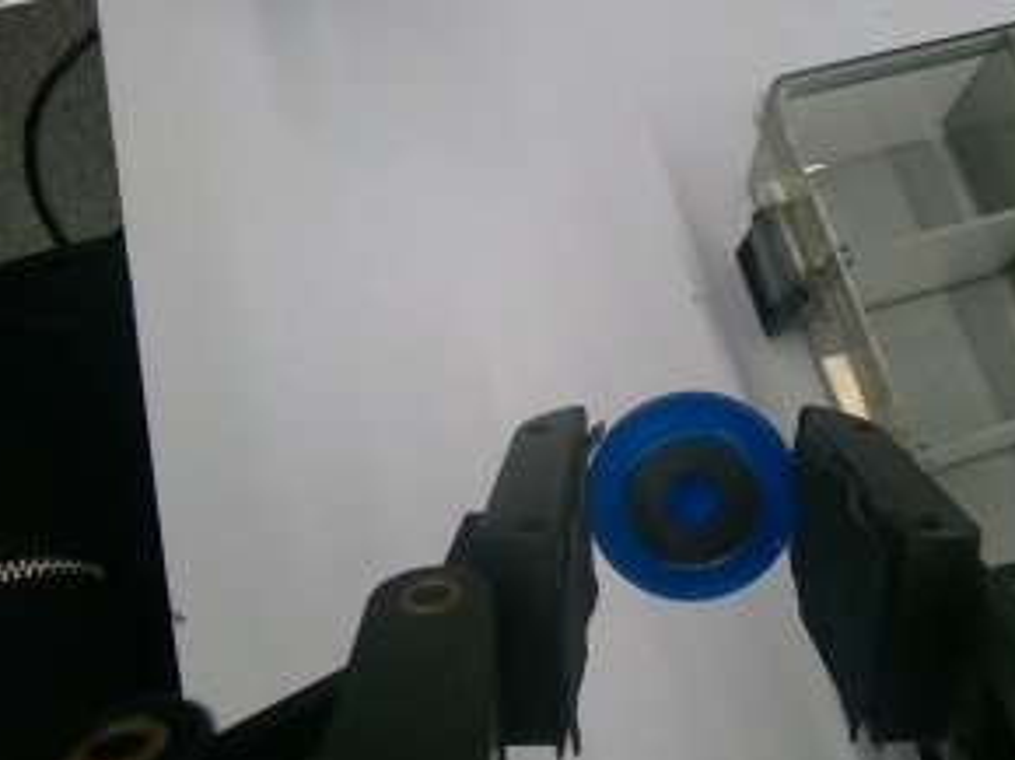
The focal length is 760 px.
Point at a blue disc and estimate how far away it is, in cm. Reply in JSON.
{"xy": [670, 418], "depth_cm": 8.8}
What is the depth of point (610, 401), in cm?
20.6
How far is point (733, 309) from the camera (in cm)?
21.4
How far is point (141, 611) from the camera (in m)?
0.227
